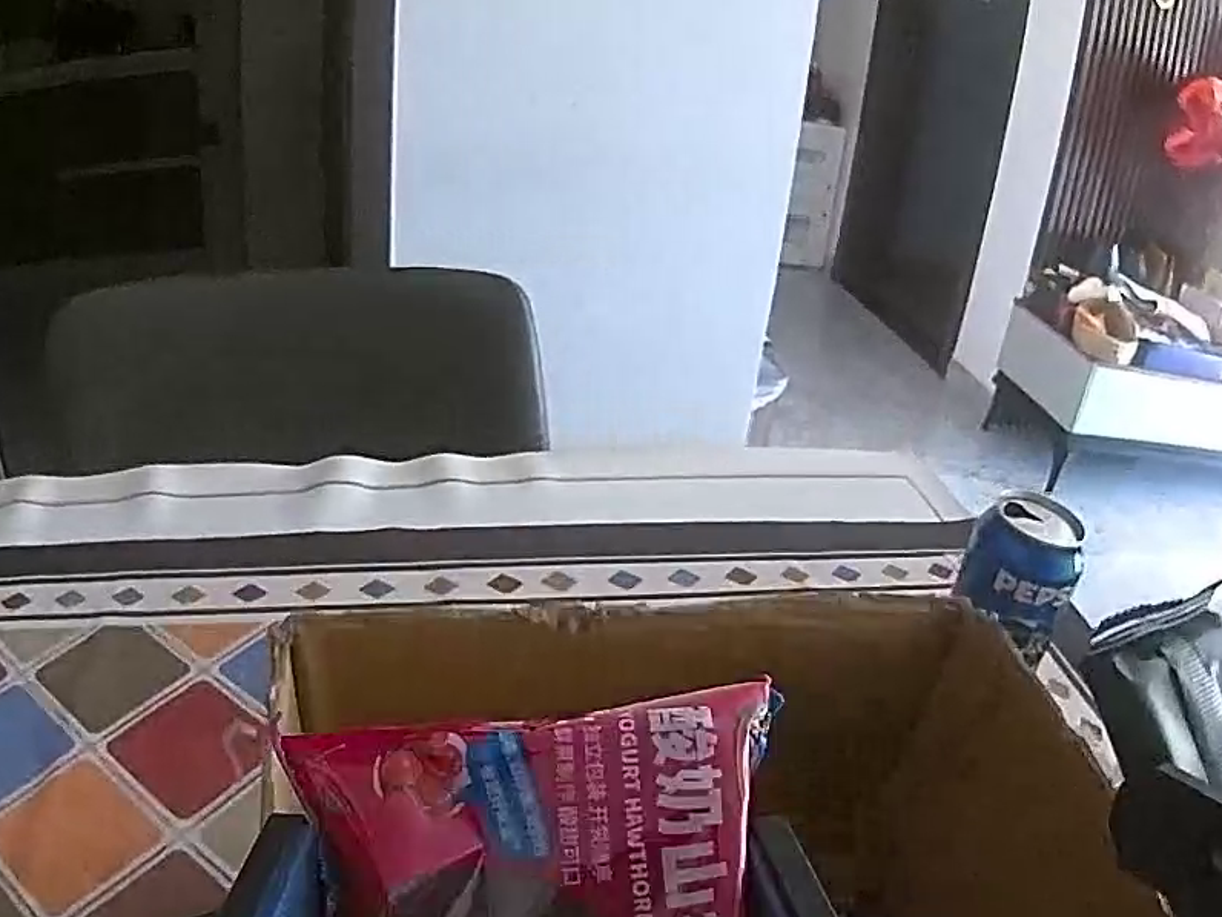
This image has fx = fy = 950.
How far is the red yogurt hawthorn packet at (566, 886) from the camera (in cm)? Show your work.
Real size ≈ 5.0 cm
Edges: (335, 892), (742, 882)
Apparent size = sqrt((742 - 335)^2 + (892 - 882)^2) = 407 px
Depth = focal length * real size / apparent size = 950 * 5.0 / 407 = 11.7 cm
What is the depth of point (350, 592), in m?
0.529
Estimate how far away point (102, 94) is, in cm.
262.2
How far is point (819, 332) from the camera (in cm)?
291.5
